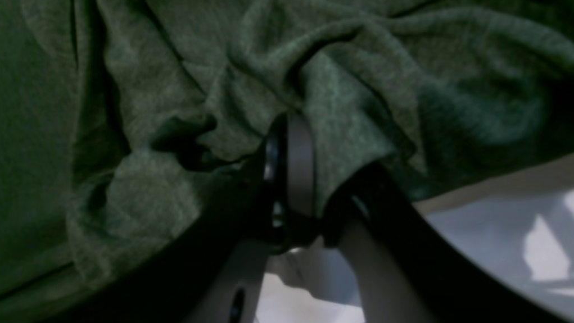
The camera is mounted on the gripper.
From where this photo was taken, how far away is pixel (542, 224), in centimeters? around 9.8 centimeters
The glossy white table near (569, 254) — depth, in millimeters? around 97 millimeters
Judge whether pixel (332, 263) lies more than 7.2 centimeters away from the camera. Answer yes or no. yes
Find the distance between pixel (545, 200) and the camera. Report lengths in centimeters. around 9.5 centimeters
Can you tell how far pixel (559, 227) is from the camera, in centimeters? around 9.6 centimeters
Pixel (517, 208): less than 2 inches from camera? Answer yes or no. no
